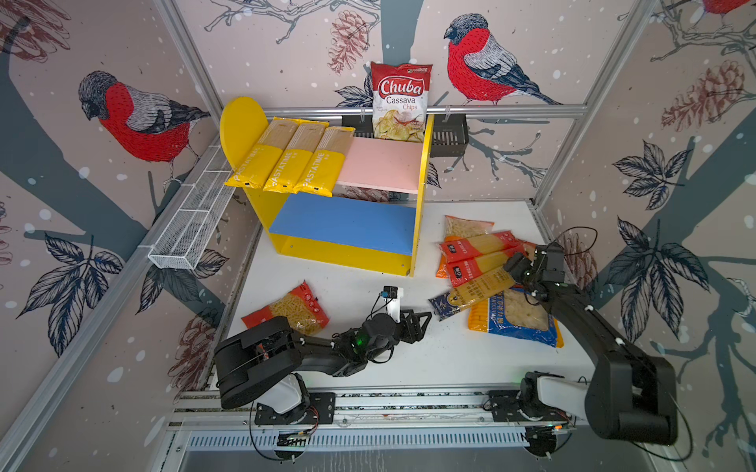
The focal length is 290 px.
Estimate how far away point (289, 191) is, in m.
0.691
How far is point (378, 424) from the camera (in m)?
0.725
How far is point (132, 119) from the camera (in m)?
0.650
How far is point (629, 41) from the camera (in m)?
0.782
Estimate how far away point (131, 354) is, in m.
0.644
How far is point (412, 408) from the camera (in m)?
0.756
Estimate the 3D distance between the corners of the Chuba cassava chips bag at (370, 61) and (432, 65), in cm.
18.7
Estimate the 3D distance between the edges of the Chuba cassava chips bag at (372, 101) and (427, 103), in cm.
17.0
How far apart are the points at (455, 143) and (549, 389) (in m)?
0.720
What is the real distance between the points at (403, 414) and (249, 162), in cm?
76.3
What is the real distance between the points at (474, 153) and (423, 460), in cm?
96.3
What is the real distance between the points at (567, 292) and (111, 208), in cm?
98.3
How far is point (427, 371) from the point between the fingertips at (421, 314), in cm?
16.5
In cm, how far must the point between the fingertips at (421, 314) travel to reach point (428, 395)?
21.3
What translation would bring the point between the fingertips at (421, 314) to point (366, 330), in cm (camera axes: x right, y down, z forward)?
-14.3, -2.1, -18.6
